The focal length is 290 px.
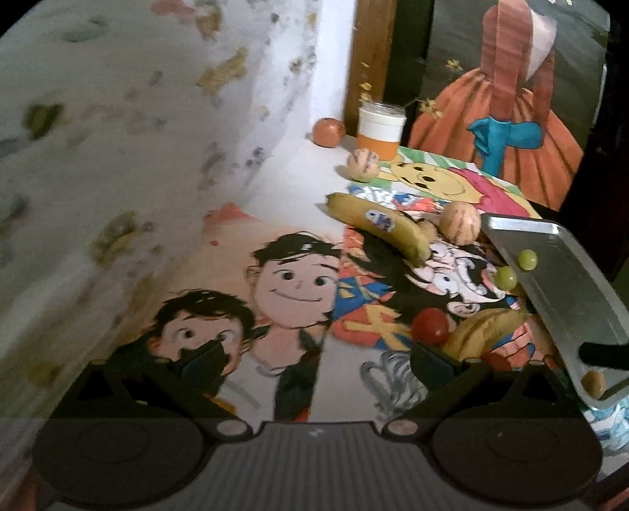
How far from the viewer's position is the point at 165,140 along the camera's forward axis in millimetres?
139

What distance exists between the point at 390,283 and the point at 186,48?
0.794 feet

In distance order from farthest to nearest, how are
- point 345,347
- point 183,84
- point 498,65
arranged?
point 498,65 → point 345,347 → point 183,84

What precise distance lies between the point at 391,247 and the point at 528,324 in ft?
0.548

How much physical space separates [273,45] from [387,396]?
0.356 m

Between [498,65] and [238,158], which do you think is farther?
[498,65]

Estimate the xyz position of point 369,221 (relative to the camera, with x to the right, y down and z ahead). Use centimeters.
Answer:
(5.5, -5.4, 30.0)

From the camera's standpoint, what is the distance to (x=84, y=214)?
99 mm

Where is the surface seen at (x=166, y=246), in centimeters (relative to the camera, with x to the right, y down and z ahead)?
(-10.0, -1.8, 17.5)

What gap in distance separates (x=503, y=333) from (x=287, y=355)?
17.0cm

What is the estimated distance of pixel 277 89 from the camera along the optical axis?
11.23 inches

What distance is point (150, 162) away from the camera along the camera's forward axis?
134 mm

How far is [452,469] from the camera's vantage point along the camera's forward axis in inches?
1.58

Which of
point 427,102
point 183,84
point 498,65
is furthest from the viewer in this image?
point 498,65

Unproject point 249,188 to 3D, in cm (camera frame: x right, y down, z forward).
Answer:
(-8.5, -10.5, 34.8)

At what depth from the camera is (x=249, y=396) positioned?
163 mm

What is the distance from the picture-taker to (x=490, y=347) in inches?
7.44

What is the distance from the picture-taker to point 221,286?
0.228 m

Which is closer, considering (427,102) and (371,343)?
(371,343)

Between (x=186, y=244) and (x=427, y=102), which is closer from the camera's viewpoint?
(x=186, y=244)

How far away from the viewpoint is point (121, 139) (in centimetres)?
10.7

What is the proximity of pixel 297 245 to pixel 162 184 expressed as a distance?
154 mm

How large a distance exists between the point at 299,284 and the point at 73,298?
17.4 cm
